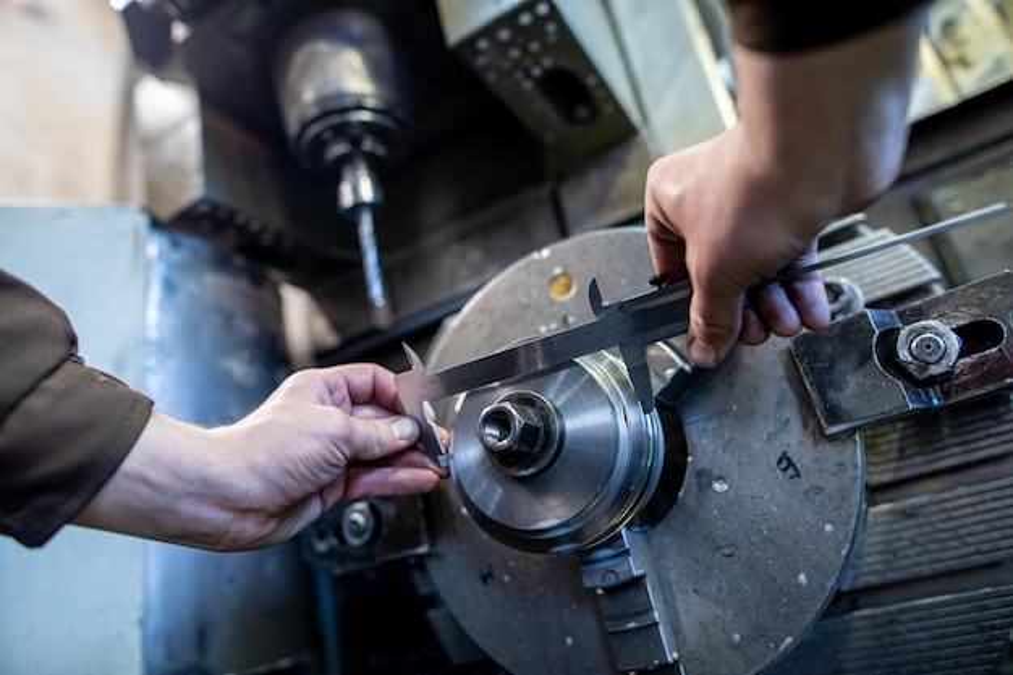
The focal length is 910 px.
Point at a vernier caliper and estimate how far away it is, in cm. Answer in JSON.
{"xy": [604, 334], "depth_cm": 41.1}
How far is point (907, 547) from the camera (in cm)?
45.9
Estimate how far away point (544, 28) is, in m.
0.580
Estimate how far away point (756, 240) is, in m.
0.331
